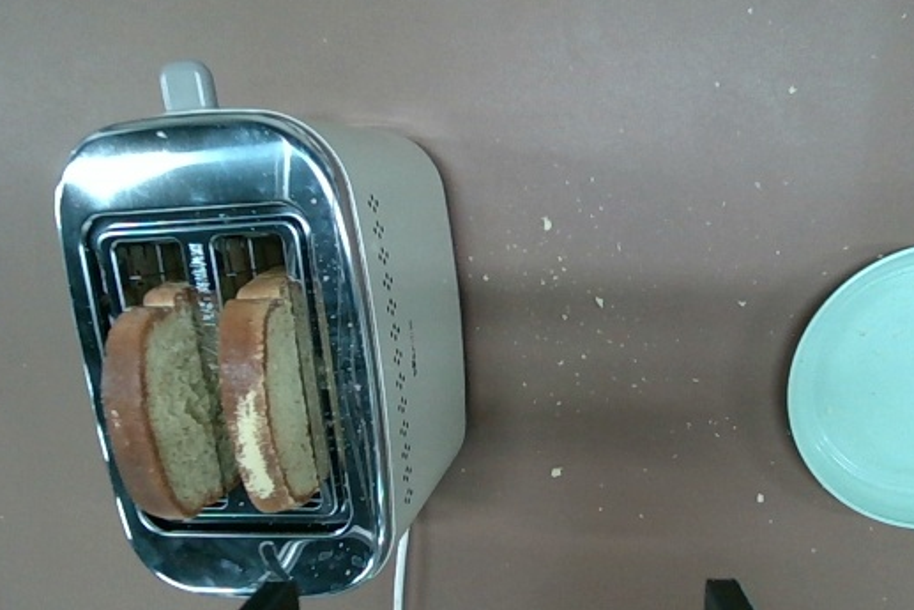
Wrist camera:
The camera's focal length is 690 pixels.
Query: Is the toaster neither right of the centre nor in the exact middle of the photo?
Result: yes
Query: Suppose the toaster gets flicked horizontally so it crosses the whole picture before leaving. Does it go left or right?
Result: right
